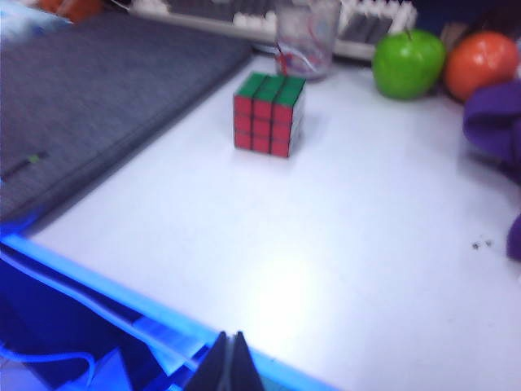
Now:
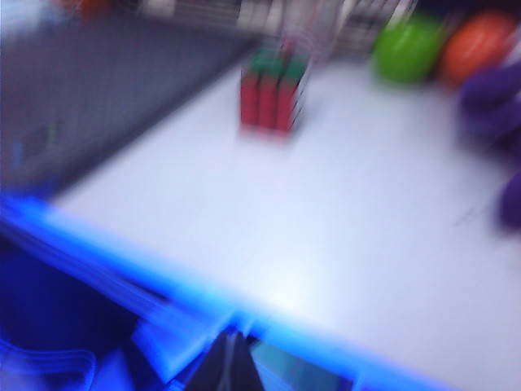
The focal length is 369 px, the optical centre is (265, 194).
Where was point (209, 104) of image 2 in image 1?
[204, 116]
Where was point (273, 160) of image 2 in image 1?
[270, 180]
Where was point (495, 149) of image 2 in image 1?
[500, 172]
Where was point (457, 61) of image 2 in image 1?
[462, 76]
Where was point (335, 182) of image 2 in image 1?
[334, 207]
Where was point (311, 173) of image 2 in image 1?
[309, 197]
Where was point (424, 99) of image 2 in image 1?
[427, 114]
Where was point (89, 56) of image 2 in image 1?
[78, 61]
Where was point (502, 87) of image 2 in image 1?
[510, 110]
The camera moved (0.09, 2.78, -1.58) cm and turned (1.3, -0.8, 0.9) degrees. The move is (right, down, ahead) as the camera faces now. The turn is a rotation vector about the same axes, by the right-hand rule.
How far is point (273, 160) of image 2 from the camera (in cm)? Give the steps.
In image 1: (270, 180)
Lens distortion: small
Corrected for the turn = (270, 180) rotated by (-1.3, 0.8, -0.9) degrees = (275, 188)
Shift in y = 188 − 160 = 28 px
Pixels from centre = 188 − 194 = -6 px
Depth = (focal length × move down − pixels from centre × move ahead) / shift = (369 × 2.78 − (-6) × (-1.58)) / 28 = (1025.82 − 9.48) / 28 = 1016.34 / 28 = 36.3 cm
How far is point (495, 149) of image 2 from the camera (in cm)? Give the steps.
In image 1: (500, 172)
Lens distortion: small
Corrected for the turn = (500, 172) rotated by (-1.3, 0.8, -0.9) degrees = (507, 176)
Shift in y = 176 − 149 = 27 px
Pixels from centre = 176 − 194 = -18 px
Depth = (focal length × move down − pixels from centre × move ahead) / shift = (369 × 2.78 − (-18) × (-1.58)) / 27 = (1025.82 − 28.44) / 27 = 997.38 / 27 = 36.9 cm
